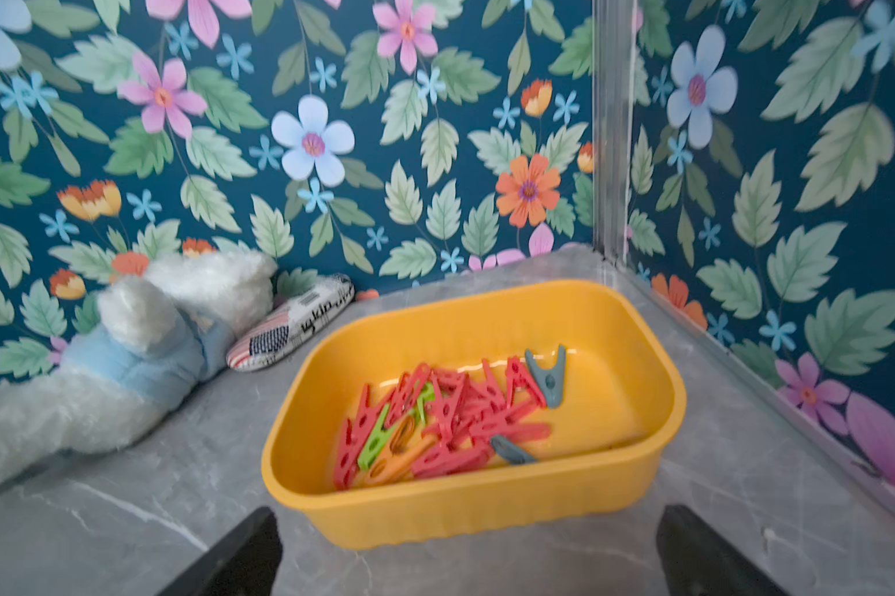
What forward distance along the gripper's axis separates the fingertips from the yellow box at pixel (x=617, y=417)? The yellow box at pixel (x=617, y=417) lies ahead of the gripper tips, along the gripper axis, by 15.8 centimetres.
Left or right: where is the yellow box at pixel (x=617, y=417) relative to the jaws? Relative to my fingers, the yellow box at pixel (x=617, y=417) is on my right.
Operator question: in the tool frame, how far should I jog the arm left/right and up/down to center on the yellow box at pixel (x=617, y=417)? To center the yellow box at pixel (x=617, y=417) on the tool axis, the gripper moves 11.6 centimetres right and 10.5 centimetres down.
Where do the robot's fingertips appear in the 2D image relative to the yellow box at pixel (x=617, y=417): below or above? In the 2D image, the robot's fingertips are below the yellow box at pixel (x=617, y=417).
